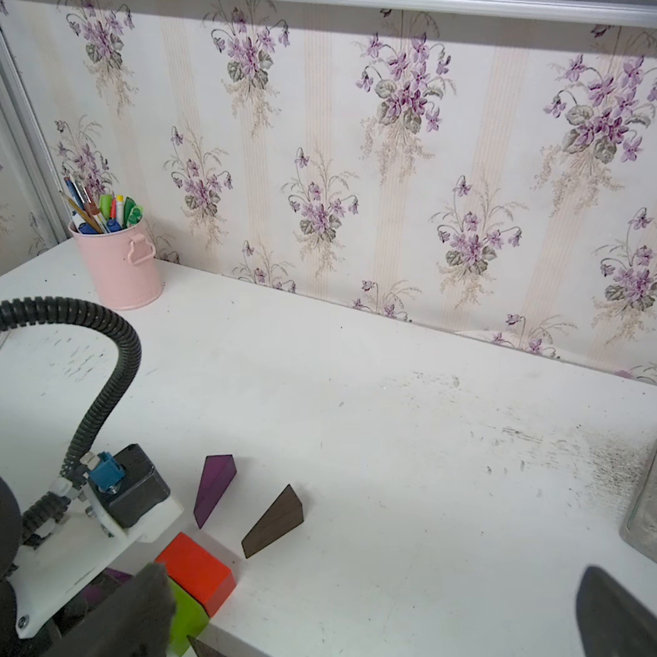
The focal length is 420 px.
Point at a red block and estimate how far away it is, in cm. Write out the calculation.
Position in the image: (199, 573)
Edge pixels: (169, 543), (226, 598)
Span in pixels = √((226 − 169)² + (598 − 543)²) = 79 px
Real span ≈ 6.5 cm
Distance = focal length × real span / span in pixels = 420 × 6.5 / 79 = 34.6 cm
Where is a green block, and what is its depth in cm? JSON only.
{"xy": [191, 620], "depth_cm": 32.4}
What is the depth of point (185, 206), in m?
0.718
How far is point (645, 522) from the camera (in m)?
0.401
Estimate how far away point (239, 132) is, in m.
0.618
